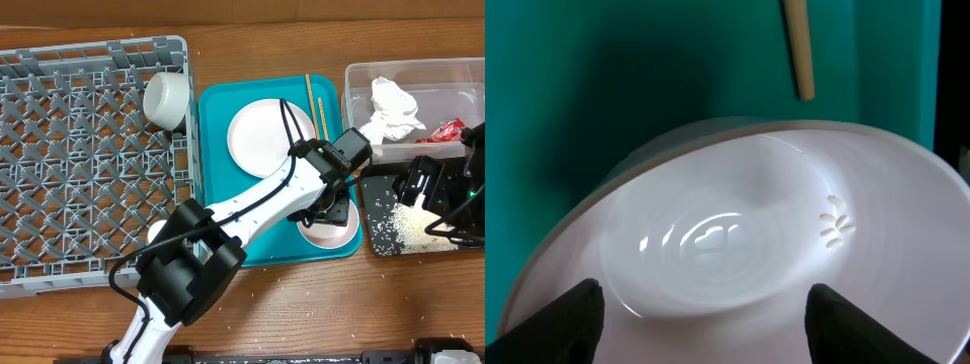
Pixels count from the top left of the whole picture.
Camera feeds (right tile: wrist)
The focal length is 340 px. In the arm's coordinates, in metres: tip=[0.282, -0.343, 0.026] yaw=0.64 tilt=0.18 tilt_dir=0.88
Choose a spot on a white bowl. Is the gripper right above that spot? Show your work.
White bowl: at (726, 234)
Where the gripper would land: (689, 236)
Gap right in the image: about 0.014 m
Gap up in the image: about -0.002 m
Image right, in the arm's axes = (cos(yaw), sin(yaw)) = (cos(0.64), sin(0.64)) = (0.802, 0.597)
Image up, in the arm's axes = (-sin(yaw), cos(yaw)) = (-0.597, 0.802)
Move = gap right * image right + gap up * image up = 0.014 * (0.802, 0.597) + (-0.002) * (-0.597, 0.802) = (0.012, 0.007) m
Target = tip + move = (0.282, -0.343) + (0.012, 0.007) = (0.294, -0.336) m
Length of the move = sqrt(0.012^2 + 0.007^2) = 0.014 m
Lined up (within 0.02 m)? 0.014 < 0.02, so yes
